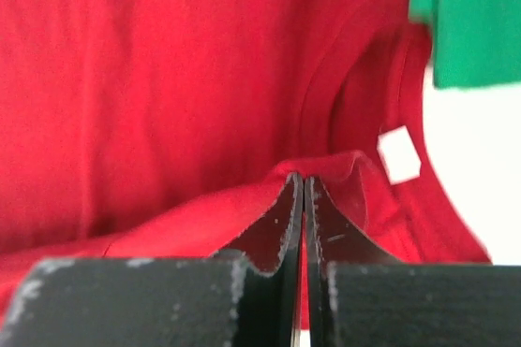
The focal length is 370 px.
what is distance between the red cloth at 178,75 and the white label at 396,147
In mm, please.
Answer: About 156mm.
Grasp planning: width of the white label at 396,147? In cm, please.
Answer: That'd be about 2.0cm.
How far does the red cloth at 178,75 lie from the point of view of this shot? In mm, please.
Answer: I'd say 253mm.
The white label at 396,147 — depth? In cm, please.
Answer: Maybe 22.5cm.
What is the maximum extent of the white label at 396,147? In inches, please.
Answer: Estimated 1.3in.
